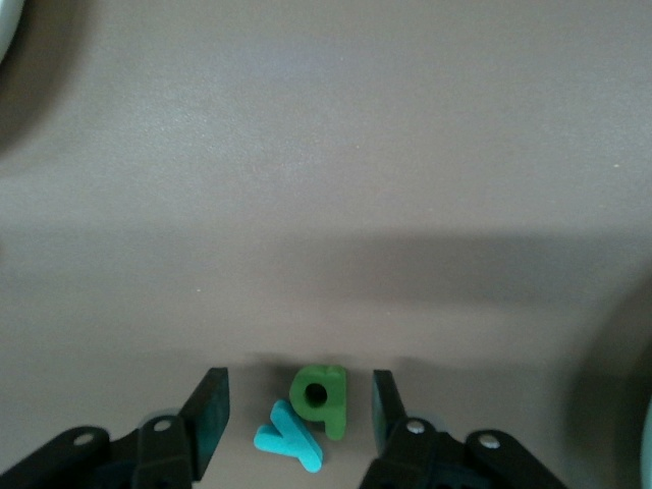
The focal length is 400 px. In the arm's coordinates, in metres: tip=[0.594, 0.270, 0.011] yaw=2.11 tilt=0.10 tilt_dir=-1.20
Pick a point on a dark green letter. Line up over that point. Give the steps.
Dark green letter: at (321, 399)
Where the gripper would land: (305, 379)
Gap right in the picture ≈ 0.007 m
Gap up in the picture ≈ -0.012 m
Picture right, in the arm's axes = (cos(yaw), sin(yaw)) = (cos(2.11), sin(2.11)) = (-0.513, 0.858)
Picture up, in the arm's axes = (-sin(yaw), cos(yaw)) = (-0.858, -0.513)
Move = gap right * picture right + gap up * picture up = 0.007 * (-0.513, 0.858) + (-0.012) * (-0.858, -0.513) = (0.007, 0.012) m
New position = tip + move = (0.594, 0.270) + (0.007, 0.012) = (0.601, 0.282) m
Distance to move = sqrt(0.007^2 + 0.012^2) = 0.014 m
Lined up before moving (within 0.02 m)? 0.014 < 0.02, so yes
